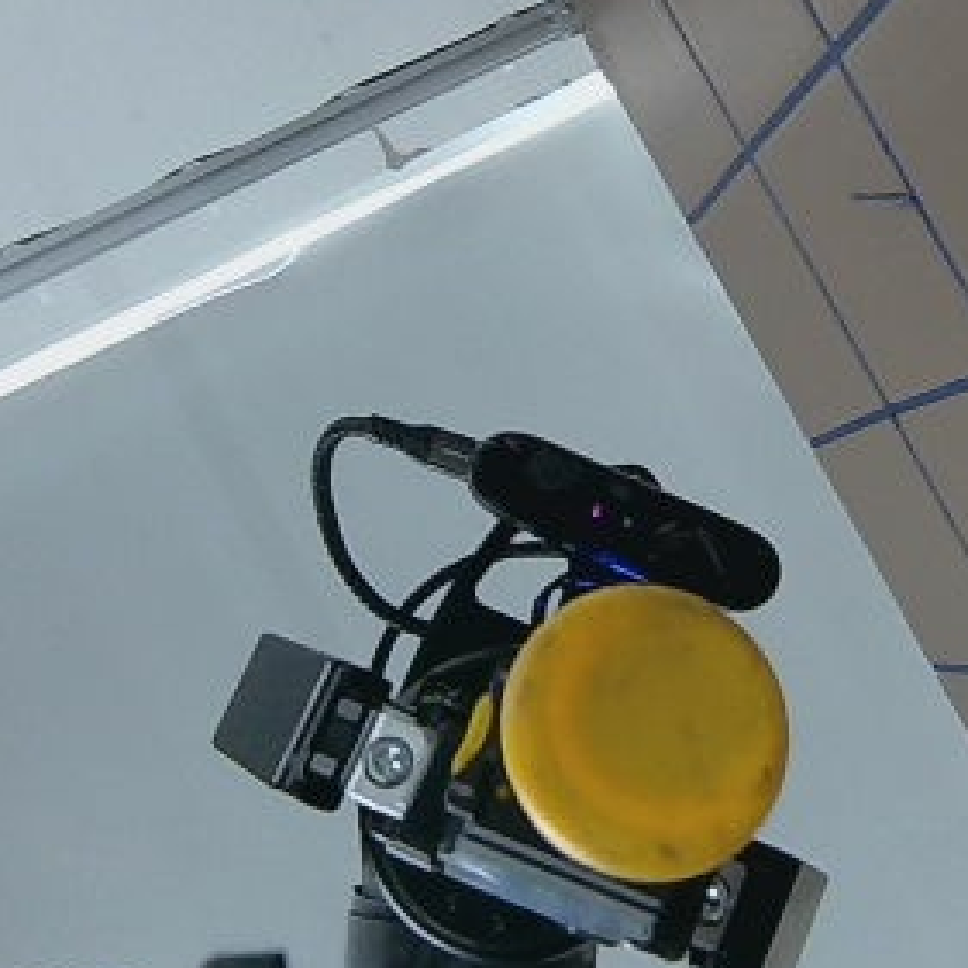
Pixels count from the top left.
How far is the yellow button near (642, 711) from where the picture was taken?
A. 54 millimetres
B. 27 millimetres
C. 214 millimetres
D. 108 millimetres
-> C. 214 millimetres
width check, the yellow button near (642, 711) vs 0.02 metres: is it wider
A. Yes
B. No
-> A. Yes
